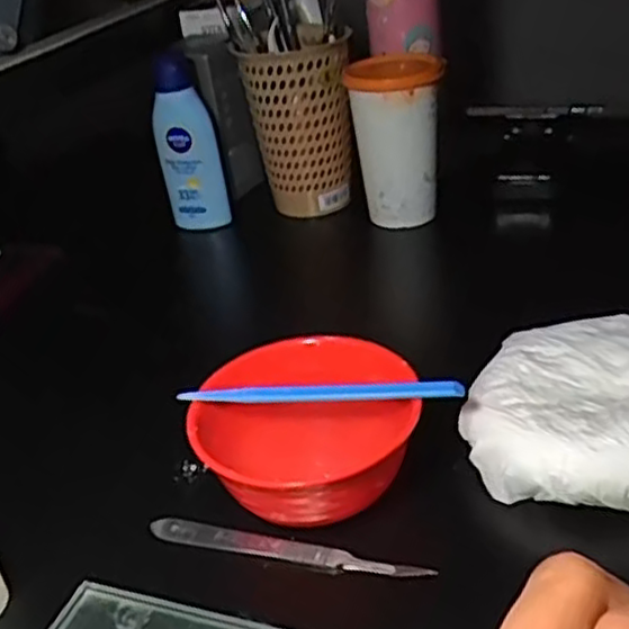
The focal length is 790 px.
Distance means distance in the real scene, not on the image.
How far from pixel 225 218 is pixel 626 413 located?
1.364 feet

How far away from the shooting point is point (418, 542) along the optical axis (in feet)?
1.358

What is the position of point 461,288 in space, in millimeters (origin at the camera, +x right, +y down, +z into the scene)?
(127, -22, 682)

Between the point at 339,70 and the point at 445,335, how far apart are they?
0.250 m

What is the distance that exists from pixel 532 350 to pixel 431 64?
0.283 m

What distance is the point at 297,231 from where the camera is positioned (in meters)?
0.709

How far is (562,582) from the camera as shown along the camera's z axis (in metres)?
0.163

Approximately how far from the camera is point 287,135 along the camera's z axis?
2.128 ft

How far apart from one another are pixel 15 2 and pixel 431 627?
1.544ft

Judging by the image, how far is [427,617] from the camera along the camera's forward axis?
0.415 meters

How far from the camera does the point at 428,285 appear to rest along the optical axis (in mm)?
690

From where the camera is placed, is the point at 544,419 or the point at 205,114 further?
the point at 205,114

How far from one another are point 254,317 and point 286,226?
0.318 feet

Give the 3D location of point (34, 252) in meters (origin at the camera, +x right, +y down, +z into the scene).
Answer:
(-0.243, -0.054, 0.690)

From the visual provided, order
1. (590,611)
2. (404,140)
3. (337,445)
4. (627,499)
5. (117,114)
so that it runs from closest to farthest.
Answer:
(590,611) → (627,499) → (337,445) → (404,140) → (117,114)

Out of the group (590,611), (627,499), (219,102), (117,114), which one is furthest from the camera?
(117,114)

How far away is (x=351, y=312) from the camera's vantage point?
730mm

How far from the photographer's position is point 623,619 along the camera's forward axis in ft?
0.494

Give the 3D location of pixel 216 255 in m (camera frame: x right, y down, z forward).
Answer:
(-0.089, -0.053, 0.721)

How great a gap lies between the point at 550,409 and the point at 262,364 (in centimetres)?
14.8

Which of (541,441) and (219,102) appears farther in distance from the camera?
(219,102)

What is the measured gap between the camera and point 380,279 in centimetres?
70.7

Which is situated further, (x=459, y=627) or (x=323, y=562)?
(x=459, y=627)
